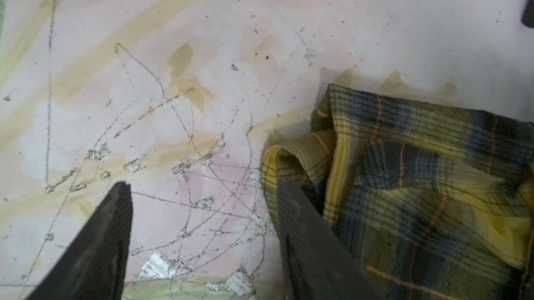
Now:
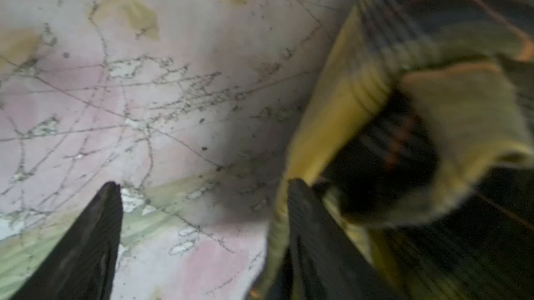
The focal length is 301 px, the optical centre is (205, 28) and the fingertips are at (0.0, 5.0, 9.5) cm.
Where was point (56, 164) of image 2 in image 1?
[204, 233]
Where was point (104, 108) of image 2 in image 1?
[241, 200]
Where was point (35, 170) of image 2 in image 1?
[192, 233]
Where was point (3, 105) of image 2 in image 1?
[188, 180]
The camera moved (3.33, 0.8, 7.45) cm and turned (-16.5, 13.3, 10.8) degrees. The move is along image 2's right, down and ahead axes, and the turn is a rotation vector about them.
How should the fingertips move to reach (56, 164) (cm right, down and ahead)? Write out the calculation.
In image 1: (204, 233)
Lens distortion: small
Corrected for the turn = (204, 233) rotated by (16.5, -13.3, -10.8) degrees = (164, 130)
Shift in x = 164 - 56 = 108 px
Pixels from centre = 164 - 205 = -41 px
Depth = (focal length * move right - pixels from centre * move ahead) / shift = (301 * 3.33 - (-41) * 7.45) / 108 = (1002.33 - (-305.45)) / 108 = 1307.78 / 108 = 12.1 cm
Right of the camera ≈ -5.9 cm
Down from the camera ≈ 5.1 cm
From the fingertips = (right, down, depth) - fingertips = (-5.9, 5.1, 12.1) - (0.0, 5.0, 9.5) = (-5.9, 0.1, 2.6) cm
Between the fingers? no
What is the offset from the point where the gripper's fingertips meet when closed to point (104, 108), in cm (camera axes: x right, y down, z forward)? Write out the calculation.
In image 1: (241, 200)
Lens distortion: small
Corrected for the turn = (241, 200) rotated by (16.5, -13.3, -10.8) degrees = (191, 96)
Shift in x = 191 - 104 = 87 px
Pixels from centre = 191 - 205 = -14 px
Depth = (focal length * move right - pixels from centre * move ahead) / shift = (301 * 3.33 - (-14) * 7.45) / 87 = (1002.33 - (-104.3)) / 87 = 1106.63 / 87 = 12.7 cm
Right of the camera ≈ -4.2 cm
Down from the camera ≈ 3.1 cm
From the fingertips = (right, down, depth) - fingertips = (-4.2, 3.1, 12.7) - (0.0, 5.0, 9.5) = (-4.2, -1.9, 3.2) cm
Between the fingers? no
